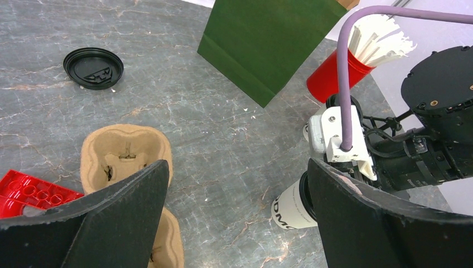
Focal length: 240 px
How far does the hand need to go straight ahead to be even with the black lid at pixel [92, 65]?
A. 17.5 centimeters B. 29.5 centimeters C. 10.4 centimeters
B.
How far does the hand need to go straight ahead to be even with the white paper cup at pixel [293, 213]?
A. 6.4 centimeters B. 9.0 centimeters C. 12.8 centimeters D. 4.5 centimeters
A.
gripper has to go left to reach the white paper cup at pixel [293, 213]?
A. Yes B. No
B.
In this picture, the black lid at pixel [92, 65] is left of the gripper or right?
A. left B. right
A.
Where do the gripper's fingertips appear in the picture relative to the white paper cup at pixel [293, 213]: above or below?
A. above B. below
A.
